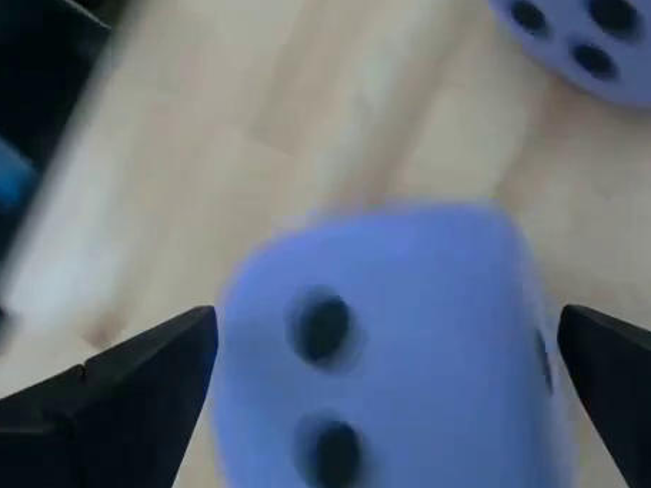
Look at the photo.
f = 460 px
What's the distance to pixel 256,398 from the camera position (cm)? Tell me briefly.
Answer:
The camera is separated from pixel 256,398 by 10 centimeters.
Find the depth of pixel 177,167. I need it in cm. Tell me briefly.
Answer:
In this image, the depth of pixel 177,167 is roughly 24 centimeters.
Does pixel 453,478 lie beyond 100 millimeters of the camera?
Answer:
No
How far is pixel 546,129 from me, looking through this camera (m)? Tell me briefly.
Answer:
The distance from the camera to pixel 546,129 is 0.17 meters.
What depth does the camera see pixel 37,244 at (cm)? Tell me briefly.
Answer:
The distance from the camera to pixel 37,244 is 28 centimeters.
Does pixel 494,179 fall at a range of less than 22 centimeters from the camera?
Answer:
Yes
